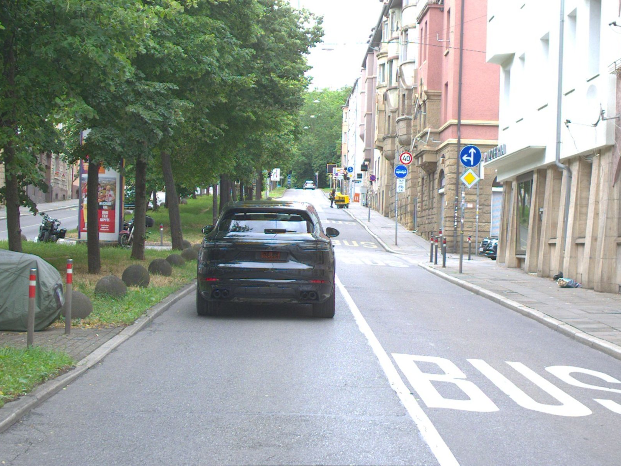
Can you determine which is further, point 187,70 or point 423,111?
point 423,111

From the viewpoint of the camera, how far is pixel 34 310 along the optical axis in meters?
15.6

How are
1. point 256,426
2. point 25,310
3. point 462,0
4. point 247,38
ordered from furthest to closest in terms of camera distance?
point 462,0 → point 247,38 → point 25,310 → point 256,426

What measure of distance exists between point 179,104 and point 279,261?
5.86 m

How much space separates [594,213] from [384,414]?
2095 cm

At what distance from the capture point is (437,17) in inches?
2446

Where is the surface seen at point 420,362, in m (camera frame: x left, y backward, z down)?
(-1.13, -13.74, 1.33)

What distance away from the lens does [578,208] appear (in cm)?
3103

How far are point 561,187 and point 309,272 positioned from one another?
16920mm

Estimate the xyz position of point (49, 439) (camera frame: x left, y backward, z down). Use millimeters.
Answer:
(1740, -8884, 1367)

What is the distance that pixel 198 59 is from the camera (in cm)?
2412

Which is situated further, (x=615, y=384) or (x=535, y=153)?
(x=535, y=153)

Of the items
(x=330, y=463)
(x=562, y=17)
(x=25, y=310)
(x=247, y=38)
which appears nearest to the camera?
(x=330, y=463)

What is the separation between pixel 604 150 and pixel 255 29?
793cm

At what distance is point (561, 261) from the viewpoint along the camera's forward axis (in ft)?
110

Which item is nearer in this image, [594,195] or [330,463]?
[330,463]

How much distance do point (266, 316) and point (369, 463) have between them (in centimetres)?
1114

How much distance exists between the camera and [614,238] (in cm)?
2716

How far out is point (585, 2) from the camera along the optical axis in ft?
101

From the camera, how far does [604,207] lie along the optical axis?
2836cm

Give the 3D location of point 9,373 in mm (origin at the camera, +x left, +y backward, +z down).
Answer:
(2410, -10661, 1121)

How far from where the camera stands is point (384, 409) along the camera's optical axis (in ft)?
34.3

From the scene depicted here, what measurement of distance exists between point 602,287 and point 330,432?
19799 millimetres
